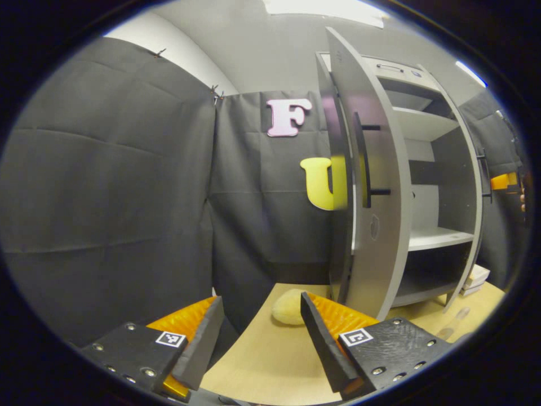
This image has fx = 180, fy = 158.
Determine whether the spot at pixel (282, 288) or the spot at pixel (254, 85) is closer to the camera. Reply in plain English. Of the spot at pixel (282, 288) and the spot at pixel (254, 85), the lower depth value goes to the spot at pixel (282, 288).
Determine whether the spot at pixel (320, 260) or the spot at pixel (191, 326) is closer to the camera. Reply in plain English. Of the spot at pixel (320, 260) and the spot at pixel (191, 326), the lower depth value goes to the spot at pixel (191, 326).
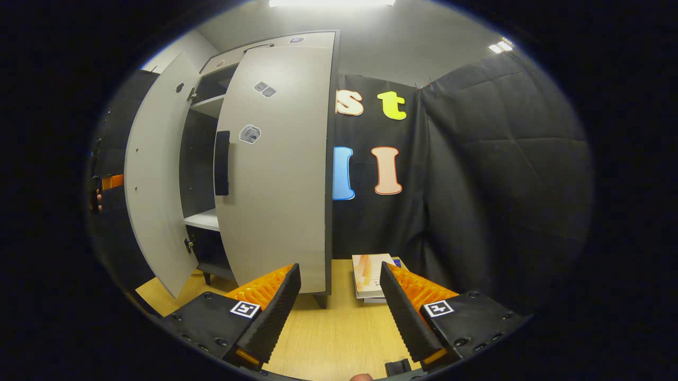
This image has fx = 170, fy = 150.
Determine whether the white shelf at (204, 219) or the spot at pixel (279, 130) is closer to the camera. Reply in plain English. Of the white shelf at (204, 219) and the spot at pixel (279, 130), the lower depth value goes to the spot at pixel (279, 130).
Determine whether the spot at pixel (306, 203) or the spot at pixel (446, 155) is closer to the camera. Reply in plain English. Of the spot at pixel (306, 203) and the spot at pixel (446, 155), the lower depth value goes to the spot at pixel (306, 203).
